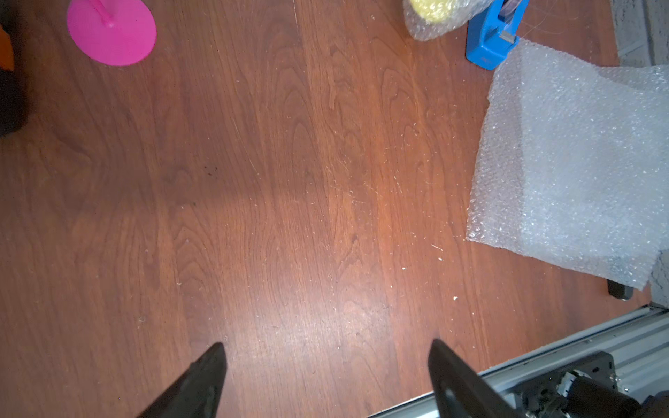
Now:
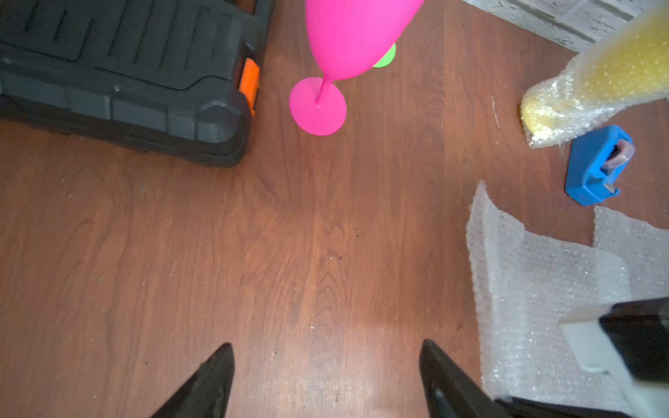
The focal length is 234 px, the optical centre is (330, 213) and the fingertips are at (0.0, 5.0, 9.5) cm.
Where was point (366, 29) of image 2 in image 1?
out of view
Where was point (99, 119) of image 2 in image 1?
out of view
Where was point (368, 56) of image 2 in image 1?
out of view
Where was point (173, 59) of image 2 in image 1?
out of view
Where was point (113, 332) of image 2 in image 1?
out of view
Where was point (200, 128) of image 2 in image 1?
out of view
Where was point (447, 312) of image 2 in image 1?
[337, 228]
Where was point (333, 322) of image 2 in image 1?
[203, 272]
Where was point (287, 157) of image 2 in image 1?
[90, 104]
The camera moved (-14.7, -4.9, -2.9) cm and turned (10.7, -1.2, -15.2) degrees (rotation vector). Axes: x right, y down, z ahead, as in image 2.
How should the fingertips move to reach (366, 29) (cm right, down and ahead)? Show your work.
Same point in image 1: out of view, so can't triangulate
Estimated depth ≈ 15.8 cm
Right of the camera ≈ 2.4 cm
Down from the camera ≈ -11.7 cm
From the fingertips = (right, down, depth) − fingertips = (2.4, -11.7, 15.8) − (0.0, 5.0, 9.5) = (2.4, -16.7, 6.3) cm
Would closing now pinch that exact spot? no
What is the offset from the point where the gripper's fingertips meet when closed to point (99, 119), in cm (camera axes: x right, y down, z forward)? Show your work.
Same point in image 1: out of view, so can't triangulate
Estimated depth ≈ 18.1 cm
Right of the camera ≈ -17.9 cm
Down from the camera ≈ -6.9 cm
From the fingertips = (right, down, depth) − fingertips = (-17.9, -6.9, 18.1) − (0.0, 5.0, 9.5) = (-17.9, -11.9, 8.6) cm
Would closing now pinch that exact spot? no
